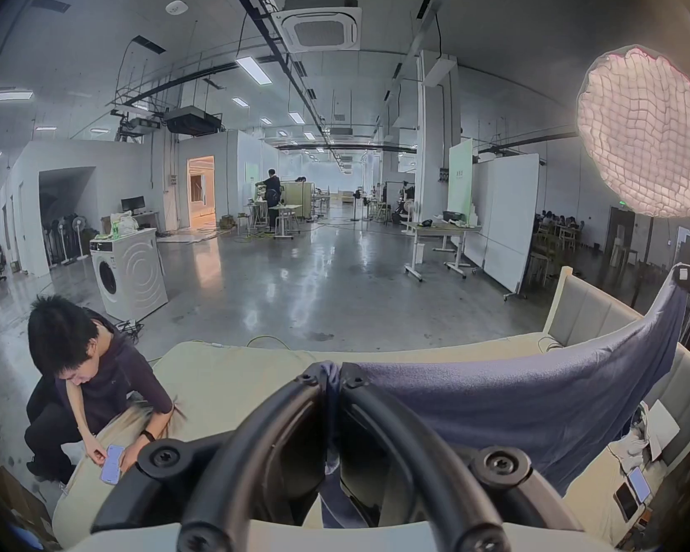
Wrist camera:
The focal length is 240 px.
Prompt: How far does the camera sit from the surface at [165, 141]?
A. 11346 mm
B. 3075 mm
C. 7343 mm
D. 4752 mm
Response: D

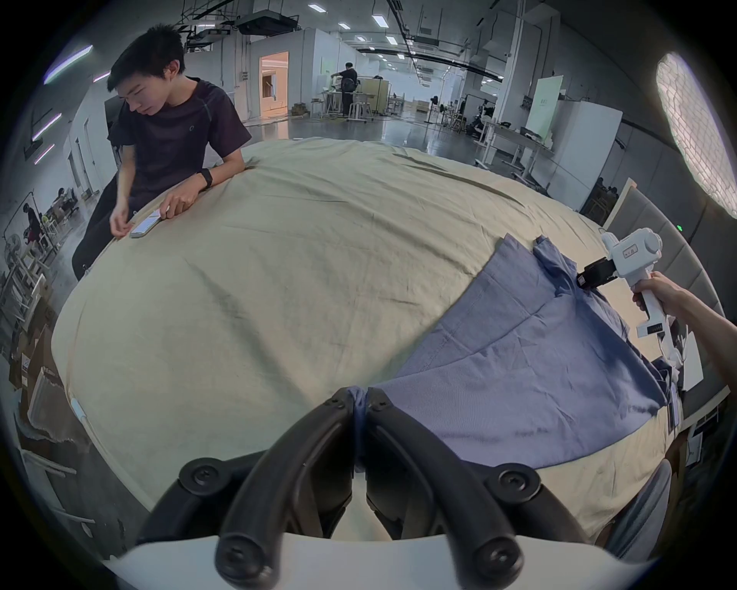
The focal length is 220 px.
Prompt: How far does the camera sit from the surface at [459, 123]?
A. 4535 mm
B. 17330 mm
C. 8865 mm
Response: A

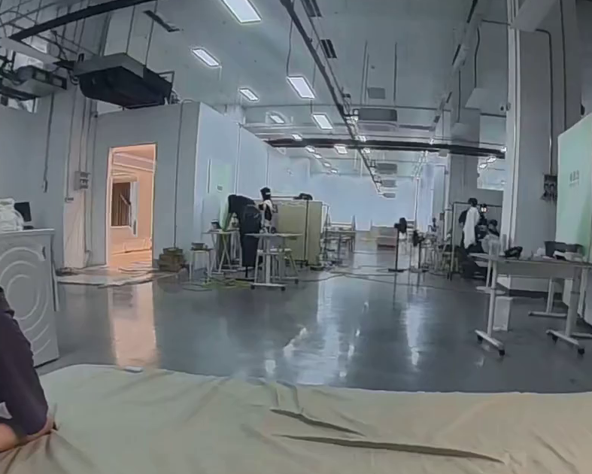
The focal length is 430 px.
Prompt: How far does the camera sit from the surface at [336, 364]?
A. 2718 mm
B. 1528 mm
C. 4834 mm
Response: A

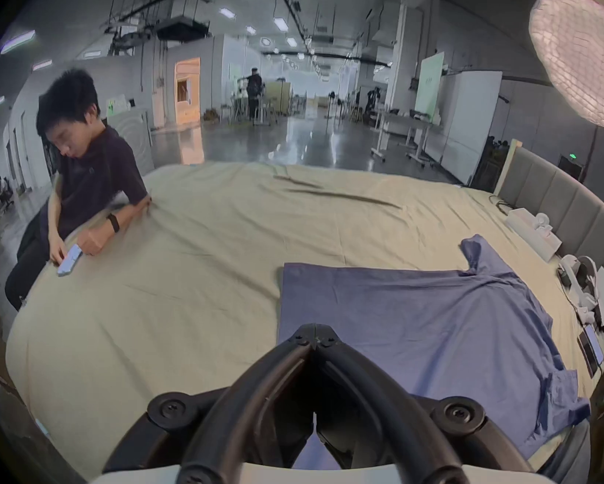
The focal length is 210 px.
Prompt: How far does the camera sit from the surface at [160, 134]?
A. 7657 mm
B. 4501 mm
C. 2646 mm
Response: B

